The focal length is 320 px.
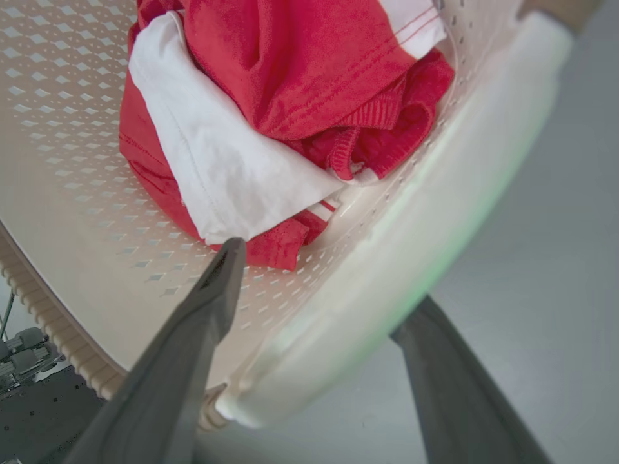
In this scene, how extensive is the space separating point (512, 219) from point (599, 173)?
50mm

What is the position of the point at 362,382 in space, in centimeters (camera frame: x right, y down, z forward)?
(4.1, 11.9, 25.2)

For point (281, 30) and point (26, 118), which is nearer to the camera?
point (281, 30)

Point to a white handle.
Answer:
(406,245)

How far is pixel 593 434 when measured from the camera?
0.20 m

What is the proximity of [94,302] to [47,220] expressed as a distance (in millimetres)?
63

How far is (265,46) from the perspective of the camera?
16.0 centimetres

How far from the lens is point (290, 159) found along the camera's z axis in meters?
0.20

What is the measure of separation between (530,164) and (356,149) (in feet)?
0.34

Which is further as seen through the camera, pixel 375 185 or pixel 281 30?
pixel 375 185

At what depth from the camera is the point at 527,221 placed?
0.19 meters

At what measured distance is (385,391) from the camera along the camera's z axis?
9.62 inches

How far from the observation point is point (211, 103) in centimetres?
17.7

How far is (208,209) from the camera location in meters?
0.20

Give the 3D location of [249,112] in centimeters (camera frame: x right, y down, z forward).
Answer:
(-3.4, -6.8, 17.7)

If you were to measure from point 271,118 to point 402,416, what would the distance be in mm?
235

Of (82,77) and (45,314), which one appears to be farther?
(82,77)

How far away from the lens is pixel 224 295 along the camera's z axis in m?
0.09
